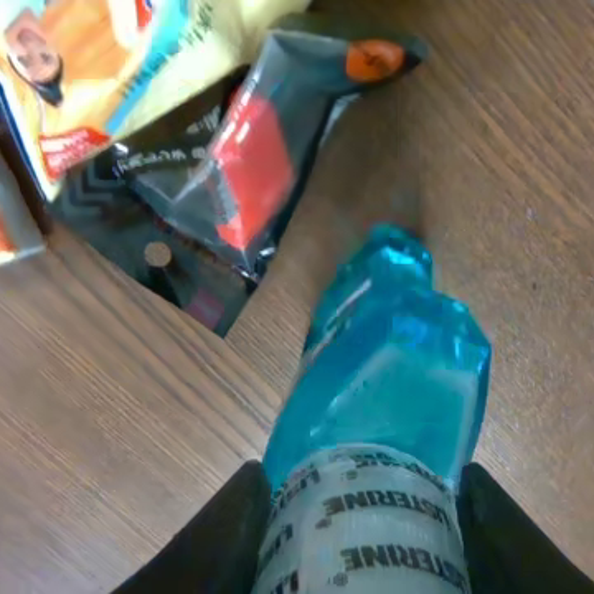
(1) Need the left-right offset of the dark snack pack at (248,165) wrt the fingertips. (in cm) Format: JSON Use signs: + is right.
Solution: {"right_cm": -3.9}
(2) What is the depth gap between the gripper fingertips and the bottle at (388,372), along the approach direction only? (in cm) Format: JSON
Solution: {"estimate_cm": 2.6}
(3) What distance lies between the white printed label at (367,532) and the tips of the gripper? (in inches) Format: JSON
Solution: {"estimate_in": 0.8}
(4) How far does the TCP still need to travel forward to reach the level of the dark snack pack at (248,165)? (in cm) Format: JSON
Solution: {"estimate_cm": 11.7}
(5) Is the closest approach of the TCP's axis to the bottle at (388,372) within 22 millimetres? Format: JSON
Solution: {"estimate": true}
